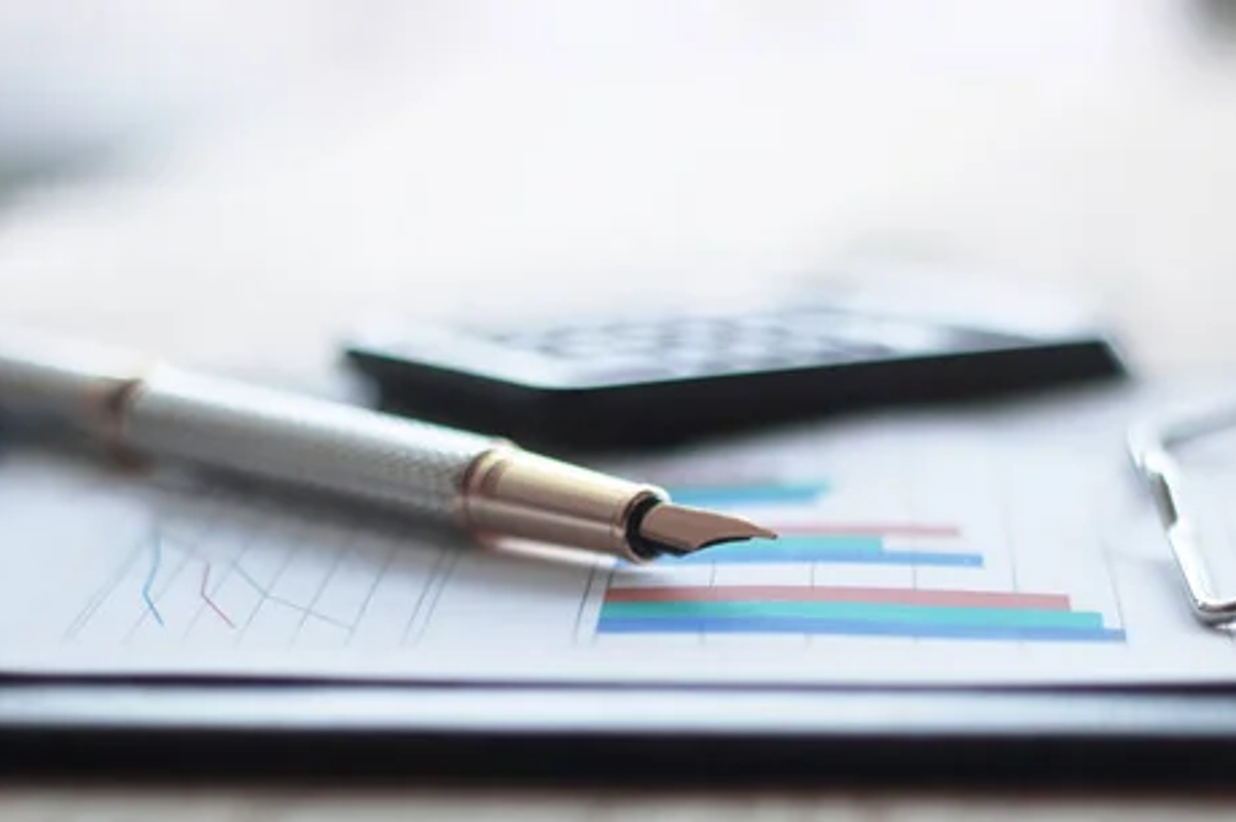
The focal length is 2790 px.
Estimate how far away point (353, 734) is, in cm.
33.6
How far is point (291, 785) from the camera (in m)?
0.334
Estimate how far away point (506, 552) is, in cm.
38.4
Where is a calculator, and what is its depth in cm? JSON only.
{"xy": [716, 366], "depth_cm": 44.6}
